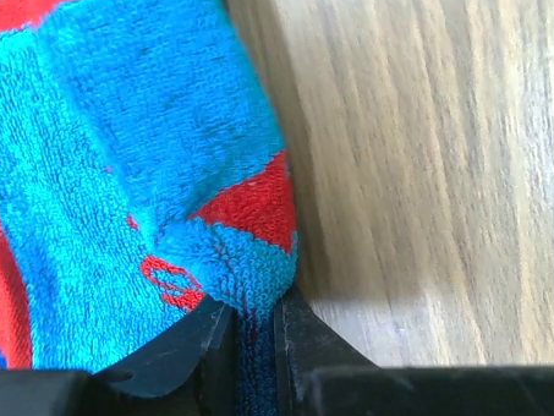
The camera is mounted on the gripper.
Would the spot at [421, 40] be more than 300 mm from the camera in this shot?
=> No.
Would the spot at [497, 218] be more than 300 mm from the camera in this shot?
=> No.
Would the spot at [138, 55] be more than 65 mm from the camera in this shot?
=> Yes.
